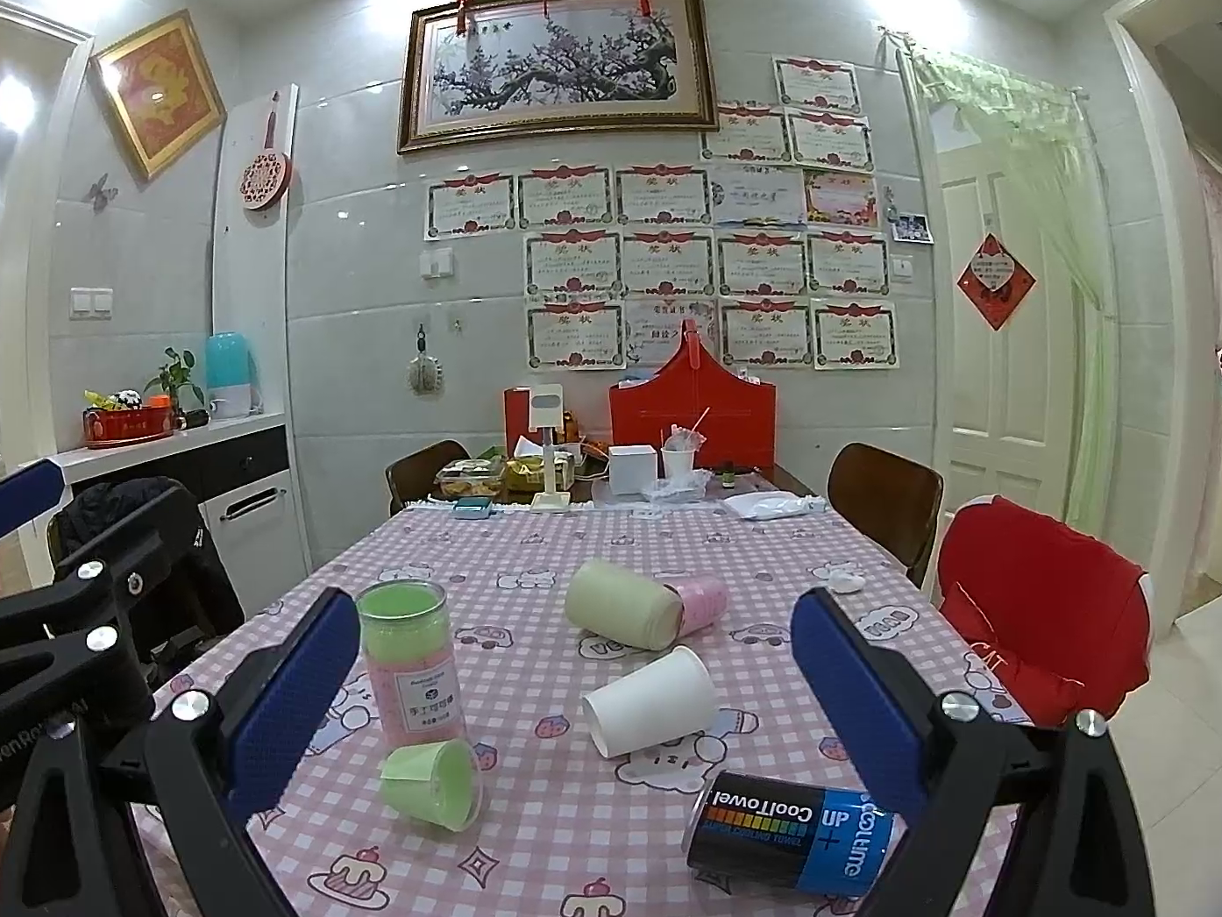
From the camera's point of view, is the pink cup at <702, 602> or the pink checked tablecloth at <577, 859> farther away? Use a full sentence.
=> Of the pair the pink checked tablecloth at <577, 859> and the pink cup at <702, 602>, the one farther out is the pink cup.
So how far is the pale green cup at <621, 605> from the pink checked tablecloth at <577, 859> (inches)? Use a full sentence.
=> The distance separating the pale green cup at <621, 605> and the pink checked tablecloth at <577, 859> is roughly 10.8in.
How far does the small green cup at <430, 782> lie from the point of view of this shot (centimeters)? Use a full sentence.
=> Relative to the camera, the small green cup at <430, 782> sits at a depth of 27.1cm.
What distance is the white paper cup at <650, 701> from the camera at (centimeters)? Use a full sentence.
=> Along the camera's viewing axis, the white paper cup at <650, 701> is 35.6cm out.
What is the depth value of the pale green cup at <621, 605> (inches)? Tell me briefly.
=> The depth of the pale green cup at <621, 605> is 20.2in.
